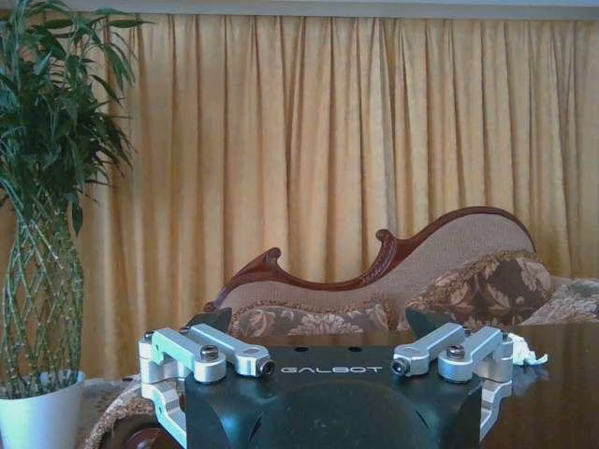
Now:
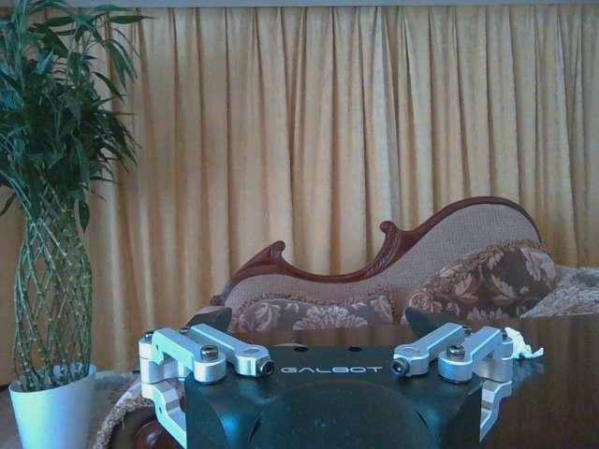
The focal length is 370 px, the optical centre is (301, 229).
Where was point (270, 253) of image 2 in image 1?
[265, 259]
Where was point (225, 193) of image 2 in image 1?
[220, 199]
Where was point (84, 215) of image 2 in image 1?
[77, 218]
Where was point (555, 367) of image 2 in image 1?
[560, 374]
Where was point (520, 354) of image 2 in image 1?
[524, 361]
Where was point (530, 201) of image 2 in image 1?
[524, 212]
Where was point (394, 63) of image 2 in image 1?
[391, 73]
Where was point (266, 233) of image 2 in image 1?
[261, 240]
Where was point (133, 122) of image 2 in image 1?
[130, 125]
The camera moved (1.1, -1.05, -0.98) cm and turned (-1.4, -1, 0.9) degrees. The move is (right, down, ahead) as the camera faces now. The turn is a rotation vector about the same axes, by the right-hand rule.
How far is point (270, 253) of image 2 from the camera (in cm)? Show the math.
Same point in image 1: (265, 259)
Lens distortion: small
With the camera's turn undone = (265, 259) rotated by (1.4, 1, -0.9) degrees = (272, 250)
Disparity in y = 250 - 253 = -3 px, too small to triangulate
Depth by eye ≈ 183.3 cm
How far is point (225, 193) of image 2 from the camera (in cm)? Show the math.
Same point in image 1: (220, 199)
Lens distortion: small
With the camera's turn undone = (220, 199) rotated by (1.4, 1, -0.9) degrees = (226, 191)
Disparity in y = 191 - 193 = -2 px, too small to triangulate
Depth by eye ≈ 235.4 cm
